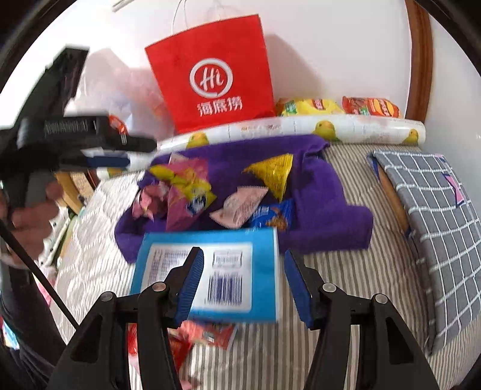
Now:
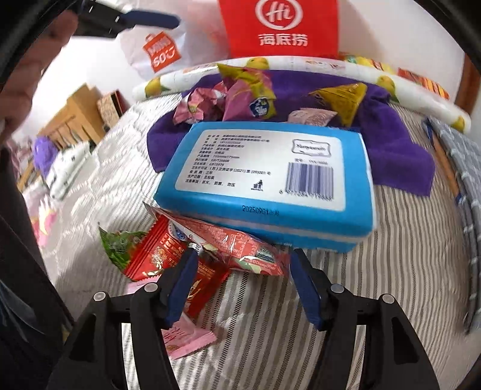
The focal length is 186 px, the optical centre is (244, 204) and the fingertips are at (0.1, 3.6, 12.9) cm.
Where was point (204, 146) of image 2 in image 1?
[153, 261]
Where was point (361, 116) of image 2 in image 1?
[294, 182]
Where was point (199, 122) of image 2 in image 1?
[148, 233]
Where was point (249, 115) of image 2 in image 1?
[188, 216]
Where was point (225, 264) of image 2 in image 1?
[186, 340]
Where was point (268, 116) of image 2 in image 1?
[207, 206]
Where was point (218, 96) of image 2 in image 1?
[163, 193]
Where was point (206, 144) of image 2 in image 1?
[154, 259]
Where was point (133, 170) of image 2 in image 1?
[110, 259]
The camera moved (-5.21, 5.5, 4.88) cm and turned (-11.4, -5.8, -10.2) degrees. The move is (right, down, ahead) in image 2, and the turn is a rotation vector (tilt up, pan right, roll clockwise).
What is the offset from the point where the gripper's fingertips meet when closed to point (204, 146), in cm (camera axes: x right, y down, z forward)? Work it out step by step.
Same point in image 1: (153, 261)
Lens distortion: too large to triangulate
Estimated depth ≈ 14.1 cm
Right of the camera ≈ -3.2 cm
Down from the camera ≈ -4.6 cm
From the fingertips = (right, down, depth) − fingertips = (-3.2, -4.6, 14.1) − (0.1, 3.6, 12.9) = (-3.3, -8.2, 1.2) cm
Would closing now pinch that exact spot? no
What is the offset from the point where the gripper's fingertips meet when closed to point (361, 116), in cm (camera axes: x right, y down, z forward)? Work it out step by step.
Same point in image 1: (294, 182)
Lens distortion: too large to triangulate
Estimated depth ≈ 20.7 cm
Right of the camera ≈ 17.0 cm
Down from the camera ≈ -12.8 cm
From the fingertips = (right, down, depth) − fingertips = (17.0, -12.8, 20.7) − (0.1, 3.6, 12.9) = (16.9, -16.4, 7.8) cm
Would closing now pinch that exact spot? no
